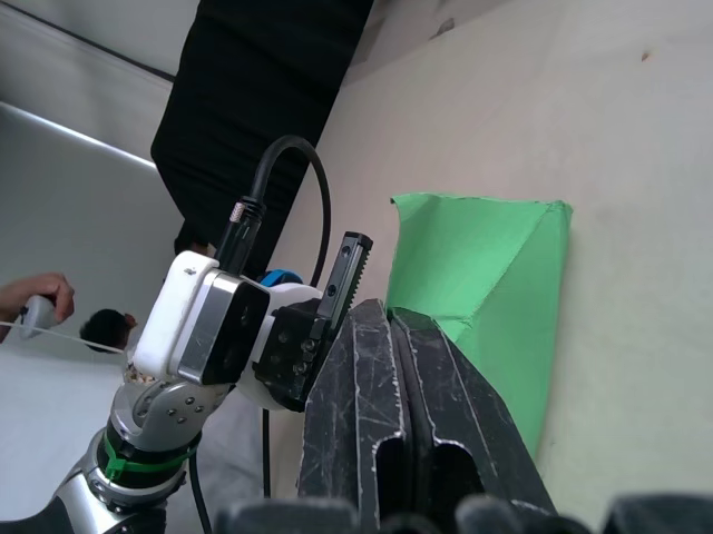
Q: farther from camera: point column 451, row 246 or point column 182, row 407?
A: point column 182, row 407
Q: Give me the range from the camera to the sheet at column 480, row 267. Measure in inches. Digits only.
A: 5.3
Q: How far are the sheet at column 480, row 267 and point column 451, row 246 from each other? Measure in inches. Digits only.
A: 0.4
